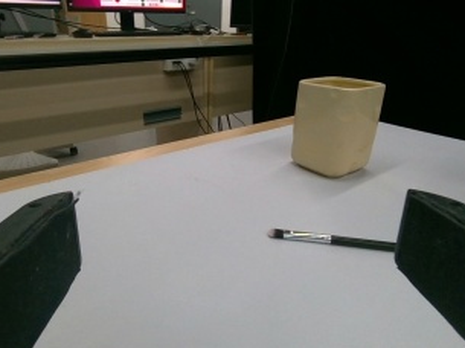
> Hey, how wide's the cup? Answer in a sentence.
The span of the cup from edge to edge is 3.9 inches.
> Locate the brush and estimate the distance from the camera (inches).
327,238, 11.6 inches
